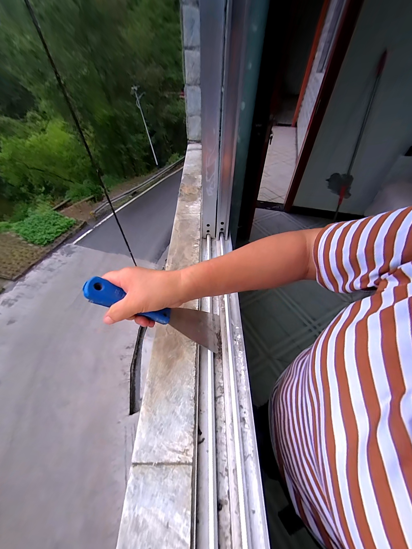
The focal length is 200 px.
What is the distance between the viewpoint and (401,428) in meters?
0.142

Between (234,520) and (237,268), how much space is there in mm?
285

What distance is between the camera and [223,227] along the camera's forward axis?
0.495 meters

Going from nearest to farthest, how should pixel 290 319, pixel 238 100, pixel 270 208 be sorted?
pixel 238 100 → pixel 290 319 → pixel 270 208

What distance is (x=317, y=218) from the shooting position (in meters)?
2.211

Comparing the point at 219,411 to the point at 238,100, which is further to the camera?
the point at 238,100

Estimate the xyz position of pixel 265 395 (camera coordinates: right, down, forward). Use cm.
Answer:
(32.9, 67.0, 111.2)

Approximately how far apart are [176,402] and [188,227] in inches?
16.30

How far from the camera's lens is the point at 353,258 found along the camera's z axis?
25.2 cm

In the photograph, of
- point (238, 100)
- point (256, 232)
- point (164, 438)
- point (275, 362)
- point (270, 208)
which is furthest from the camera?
point (270, 208)

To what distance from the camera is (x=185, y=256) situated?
0.482 m

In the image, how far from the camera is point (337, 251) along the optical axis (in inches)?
10.72

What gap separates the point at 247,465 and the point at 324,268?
27.6 cm

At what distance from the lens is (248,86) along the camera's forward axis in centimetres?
83.2

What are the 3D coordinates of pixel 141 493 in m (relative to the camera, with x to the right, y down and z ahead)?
(-0.075, 0.257, 0.234)

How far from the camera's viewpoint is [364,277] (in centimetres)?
24.2

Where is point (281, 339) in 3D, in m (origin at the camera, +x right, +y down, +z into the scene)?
(0.518, 0.443, 1.367)

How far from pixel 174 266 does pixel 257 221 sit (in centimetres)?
196.5

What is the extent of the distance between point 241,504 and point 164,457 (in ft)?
0.324

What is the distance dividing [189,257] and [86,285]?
0.261 m

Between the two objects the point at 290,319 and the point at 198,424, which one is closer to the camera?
the point at 198,424

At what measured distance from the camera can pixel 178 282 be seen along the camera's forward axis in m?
0.259
